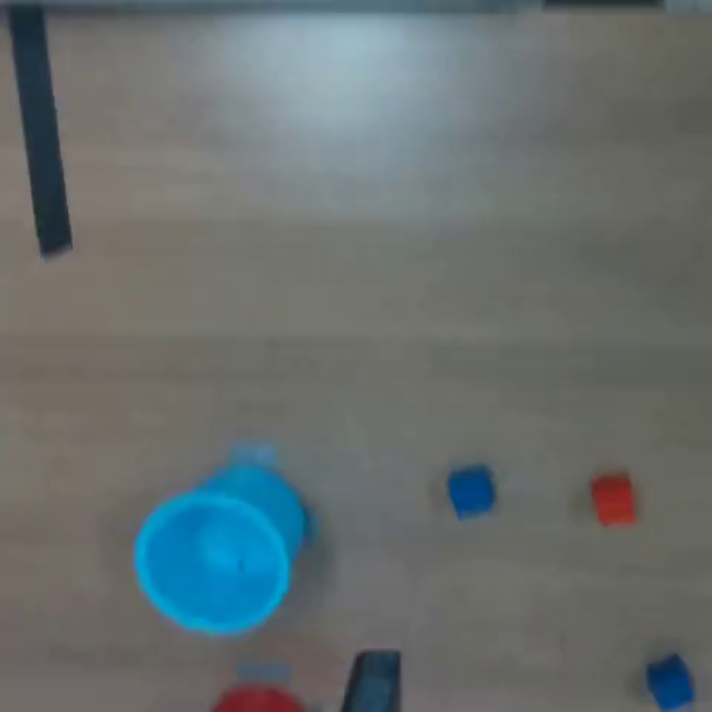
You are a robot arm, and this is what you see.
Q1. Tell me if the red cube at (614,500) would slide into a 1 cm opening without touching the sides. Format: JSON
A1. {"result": false}

